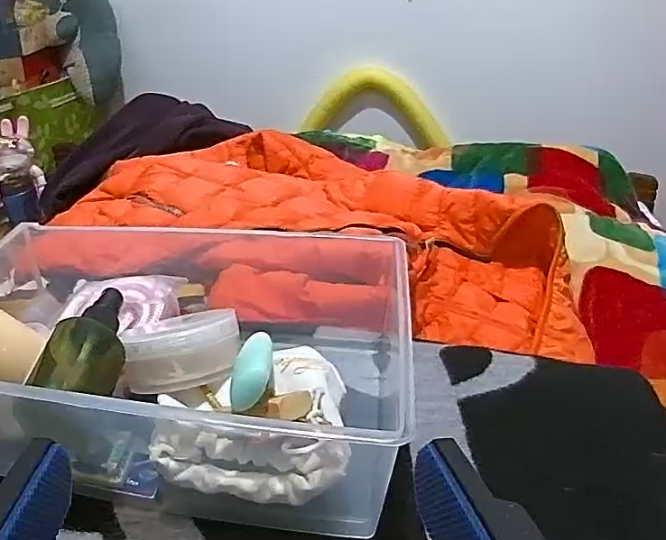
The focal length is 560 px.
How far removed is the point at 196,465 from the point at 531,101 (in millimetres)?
1671

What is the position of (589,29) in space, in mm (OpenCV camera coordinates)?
(800, -724, 1450)

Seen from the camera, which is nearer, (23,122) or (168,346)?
(168,346)

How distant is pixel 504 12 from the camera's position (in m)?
1.493

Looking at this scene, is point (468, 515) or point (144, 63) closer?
point (468, 515)

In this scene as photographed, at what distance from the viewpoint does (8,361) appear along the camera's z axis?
232 mm

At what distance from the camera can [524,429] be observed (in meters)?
0.290

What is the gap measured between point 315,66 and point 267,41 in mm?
175

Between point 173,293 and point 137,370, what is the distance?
8.1 centimetres

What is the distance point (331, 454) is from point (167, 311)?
0.159m

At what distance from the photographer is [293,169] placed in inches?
30.11

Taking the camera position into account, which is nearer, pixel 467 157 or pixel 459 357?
pixel 459 357

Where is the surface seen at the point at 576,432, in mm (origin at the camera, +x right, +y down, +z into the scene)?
(142, 89, 288)

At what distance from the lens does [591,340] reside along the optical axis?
54.0 cm

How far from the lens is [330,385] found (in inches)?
10.13

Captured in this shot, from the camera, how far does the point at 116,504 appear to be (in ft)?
0.765

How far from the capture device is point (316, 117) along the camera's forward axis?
1.778m

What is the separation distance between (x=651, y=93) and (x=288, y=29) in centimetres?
117.2

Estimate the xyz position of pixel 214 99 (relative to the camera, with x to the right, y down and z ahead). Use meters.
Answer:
(-0.391, -0.589, 1.819)

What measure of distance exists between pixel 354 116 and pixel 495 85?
0.470m

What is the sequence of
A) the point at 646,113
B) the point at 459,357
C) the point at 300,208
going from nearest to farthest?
the point at 459,357 < the point at 300,208 < the point at 646,113

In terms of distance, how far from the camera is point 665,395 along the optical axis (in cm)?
45.0

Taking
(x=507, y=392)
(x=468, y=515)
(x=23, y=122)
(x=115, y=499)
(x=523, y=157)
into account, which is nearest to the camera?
(x=468, y=515)
